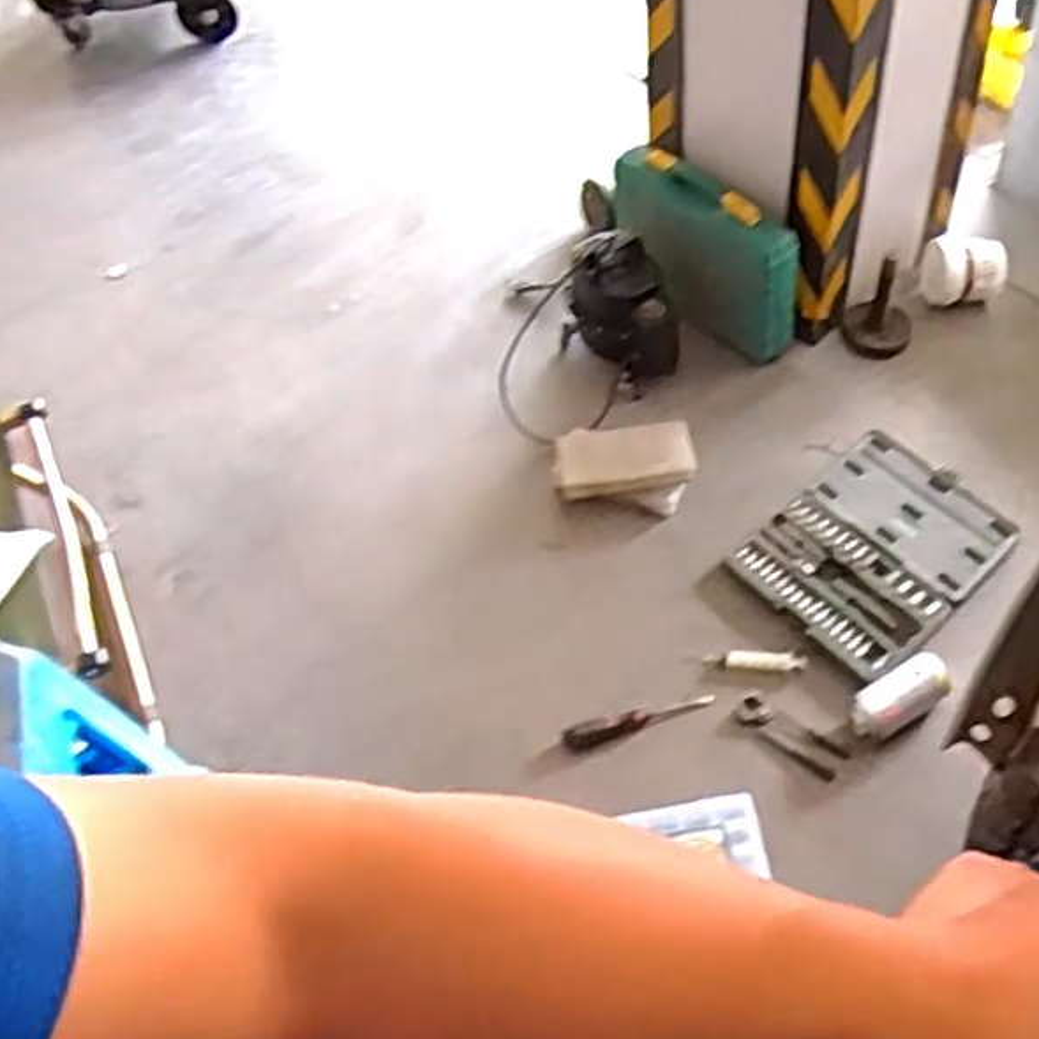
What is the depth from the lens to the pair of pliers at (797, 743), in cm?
151.9
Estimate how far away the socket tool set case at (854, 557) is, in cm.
170.6
